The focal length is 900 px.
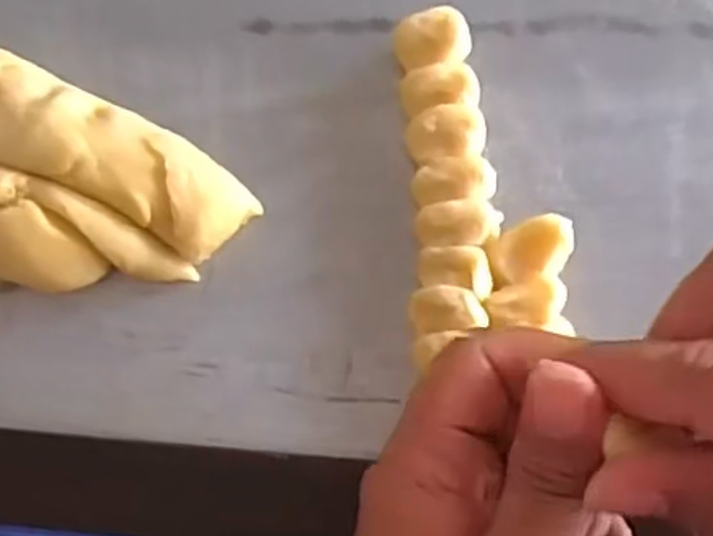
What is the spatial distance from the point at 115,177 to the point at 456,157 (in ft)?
0.38

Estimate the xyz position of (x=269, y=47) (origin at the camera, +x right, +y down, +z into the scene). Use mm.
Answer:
(-33, -77, 333)

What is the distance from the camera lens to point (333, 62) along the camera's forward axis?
0.33m

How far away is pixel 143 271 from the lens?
320 millimetres

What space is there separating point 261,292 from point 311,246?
0.079ft

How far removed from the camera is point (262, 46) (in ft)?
1.09

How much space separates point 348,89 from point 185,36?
6.3 centimetres

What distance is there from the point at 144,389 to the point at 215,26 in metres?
0.13

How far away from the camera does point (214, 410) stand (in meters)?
0.32

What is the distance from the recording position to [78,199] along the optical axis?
315 millimetres

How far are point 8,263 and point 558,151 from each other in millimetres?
196

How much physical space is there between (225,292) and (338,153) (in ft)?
0.21

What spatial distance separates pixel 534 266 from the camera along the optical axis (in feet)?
0.99

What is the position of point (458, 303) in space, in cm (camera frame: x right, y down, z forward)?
(3.2, 1.3, 29.9)

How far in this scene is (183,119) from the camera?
0.33m

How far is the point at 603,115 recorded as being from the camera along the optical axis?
1.051ft

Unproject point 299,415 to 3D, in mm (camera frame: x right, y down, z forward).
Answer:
(-21, 53, 318)

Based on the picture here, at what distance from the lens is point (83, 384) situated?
0.33 m
